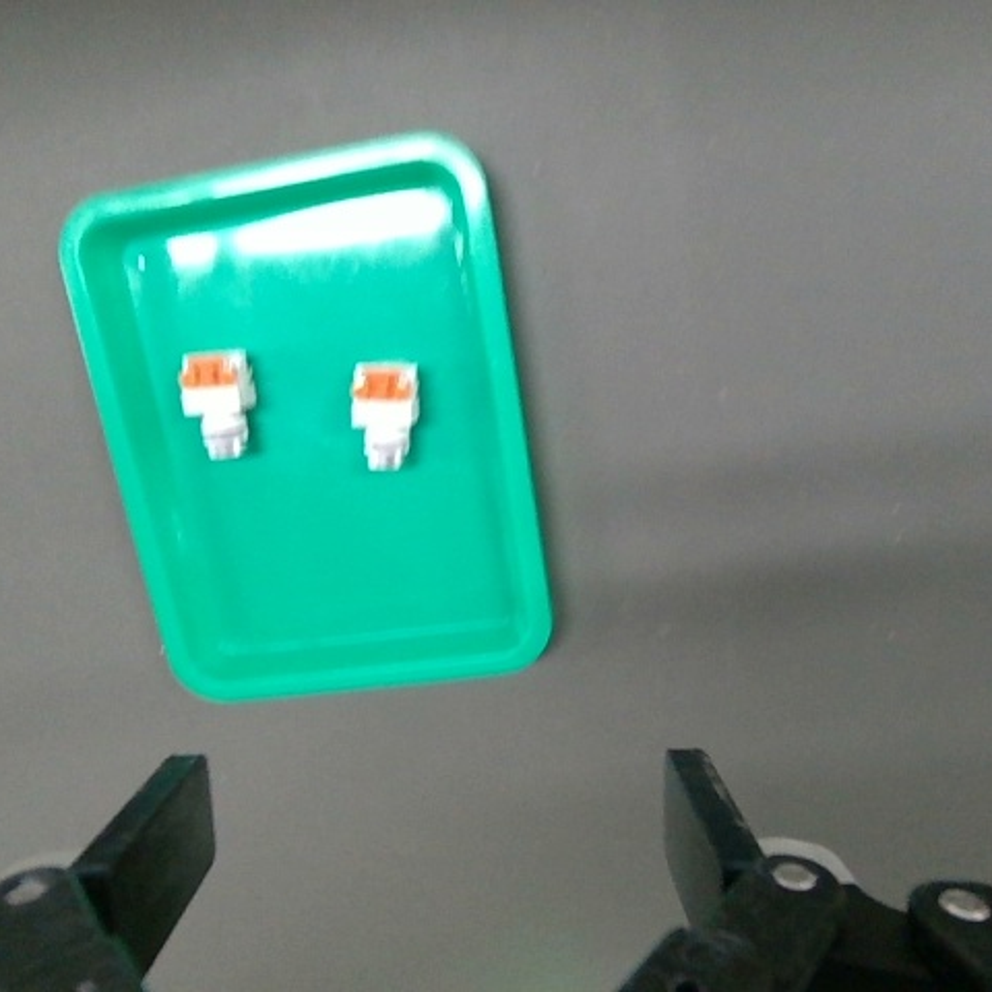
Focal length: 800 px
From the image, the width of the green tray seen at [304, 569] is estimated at 26.4 cm.
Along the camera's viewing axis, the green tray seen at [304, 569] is 55.1 cm out.
